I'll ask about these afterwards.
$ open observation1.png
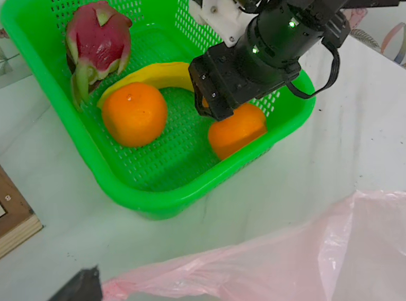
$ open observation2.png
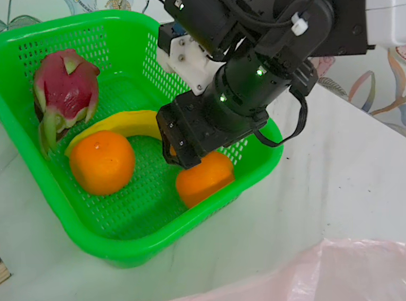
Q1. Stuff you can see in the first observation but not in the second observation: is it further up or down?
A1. Down.

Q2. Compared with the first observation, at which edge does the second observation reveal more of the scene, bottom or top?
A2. Top.

